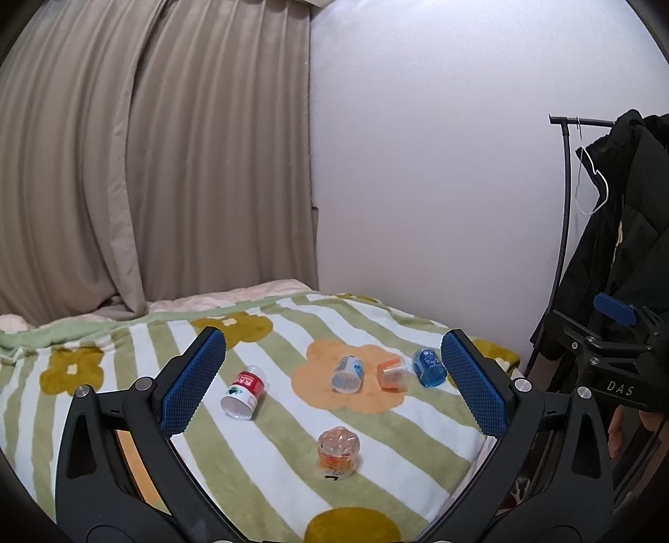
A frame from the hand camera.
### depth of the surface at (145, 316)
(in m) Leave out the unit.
0.667

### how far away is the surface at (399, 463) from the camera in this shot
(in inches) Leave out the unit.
11.7

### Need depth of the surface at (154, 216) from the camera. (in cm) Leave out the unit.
84.9

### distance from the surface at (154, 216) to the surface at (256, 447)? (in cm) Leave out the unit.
94.0

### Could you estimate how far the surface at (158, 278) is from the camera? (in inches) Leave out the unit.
35.1

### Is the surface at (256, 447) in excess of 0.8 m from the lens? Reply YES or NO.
NO.

